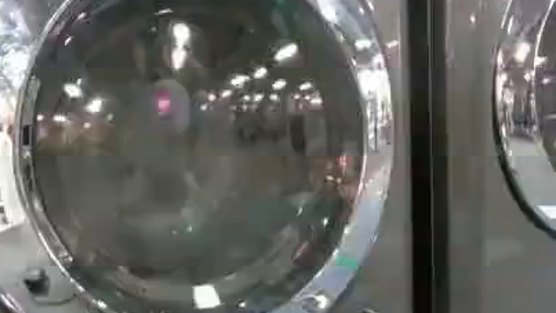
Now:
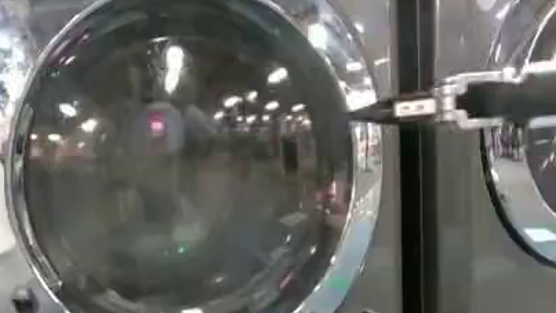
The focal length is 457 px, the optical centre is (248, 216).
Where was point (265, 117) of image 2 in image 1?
[273, 96]
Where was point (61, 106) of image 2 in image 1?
[65, 86]
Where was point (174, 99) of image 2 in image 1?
[181, 77]
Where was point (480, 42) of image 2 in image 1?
[493, 14]
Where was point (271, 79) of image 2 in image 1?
[280, 55]
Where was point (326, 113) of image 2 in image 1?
[336, 91]
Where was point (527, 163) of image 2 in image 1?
[540, 140]
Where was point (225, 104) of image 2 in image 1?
[233, 81]
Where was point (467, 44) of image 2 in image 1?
[477, 22]
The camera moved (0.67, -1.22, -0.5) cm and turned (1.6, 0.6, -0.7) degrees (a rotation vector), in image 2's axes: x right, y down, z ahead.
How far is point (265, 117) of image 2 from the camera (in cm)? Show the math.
Match in image 1: (273, 96)
Lens distortion: small
With the camera's turn undone = (273, 96) rotated by (-1.6, -0.6, 0.7) degrees = (269, 110)
Disparity in y = 110 - 117 = -7 px, too small to triangulate
Depth by eye ≈ 61.1 cm
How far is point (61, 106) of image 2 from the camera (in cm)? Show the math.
Match in image 1: (65, 86)
Lens distortion: small
With the camera's turn undone = (65, 86) rotated by (-1.6, -0.6, 0.7) degrees = (62, 97)
Disparity in y = 97 - 106 = -9 px, too small to triangulate
Depth by eye ≈ 48.6 cm
